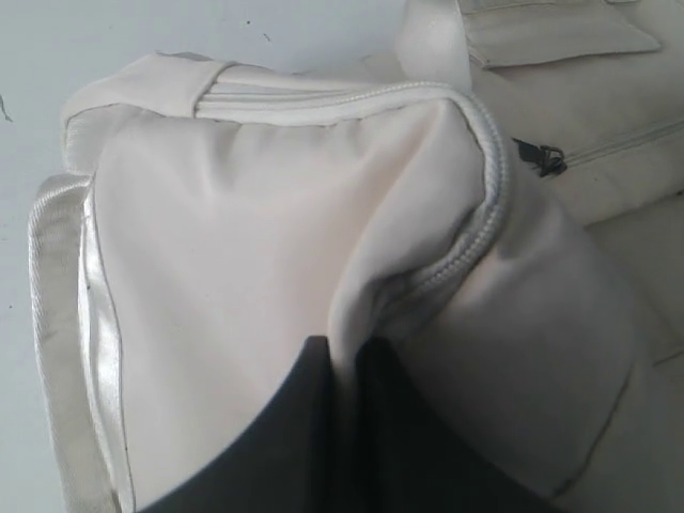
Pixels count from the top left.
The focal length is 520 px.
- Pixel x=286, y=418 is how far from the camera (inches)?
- 3.2 inches.
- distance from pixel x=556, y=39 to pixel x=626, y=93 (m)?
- 0.052 metres.
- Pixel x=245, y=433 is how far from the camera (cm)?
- 7.9 centimetres.
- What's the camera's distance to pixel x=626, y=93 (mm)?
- 312 millimetres.
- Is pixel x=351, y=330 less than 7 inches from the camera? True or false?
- True.
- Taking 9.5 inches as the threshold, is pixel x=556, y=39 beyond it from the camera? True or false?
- True.
